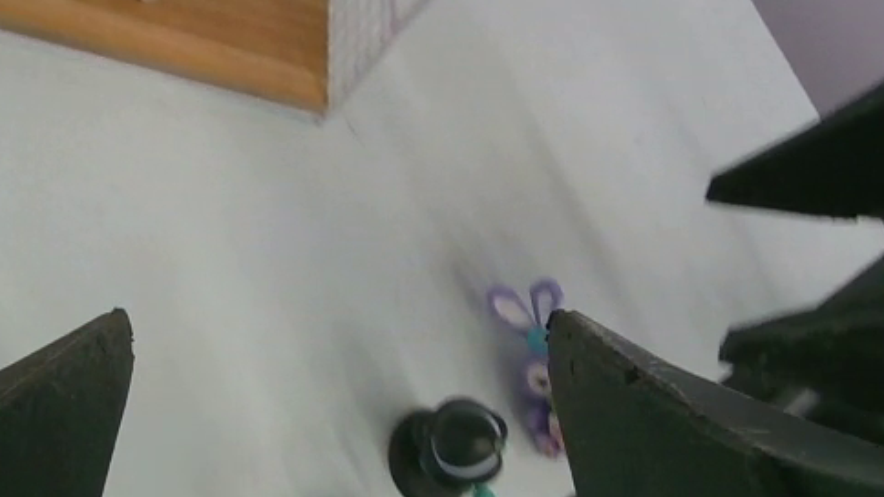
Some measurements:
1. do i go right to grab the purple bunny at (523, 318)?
Yes
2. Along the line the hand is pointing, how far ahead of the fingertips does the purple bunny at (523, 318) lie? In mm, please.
123 mm from the fingertips.
